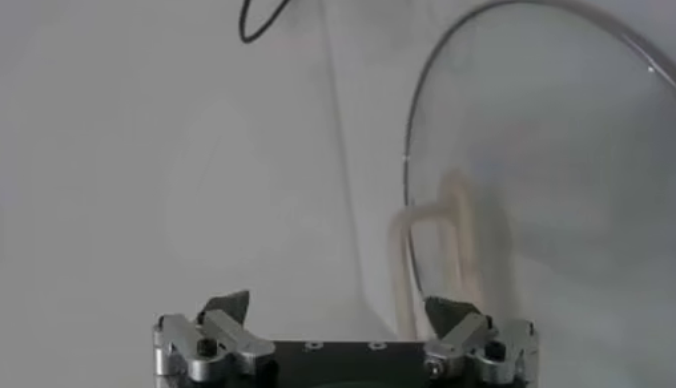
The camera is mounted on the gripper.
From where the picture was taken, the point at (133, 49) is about 20.7 inches away.
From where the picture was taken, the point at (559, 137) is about 9.0 inches away.
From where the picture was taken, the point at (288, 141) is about 23.4 inches away.
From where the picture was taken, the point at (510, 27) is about 9.7 inches away.
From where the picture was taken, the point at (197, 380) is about 5.5 inches away.
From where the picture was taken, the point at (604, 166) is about 8.1 inches away.
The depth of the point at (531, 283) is 11.0 inches.
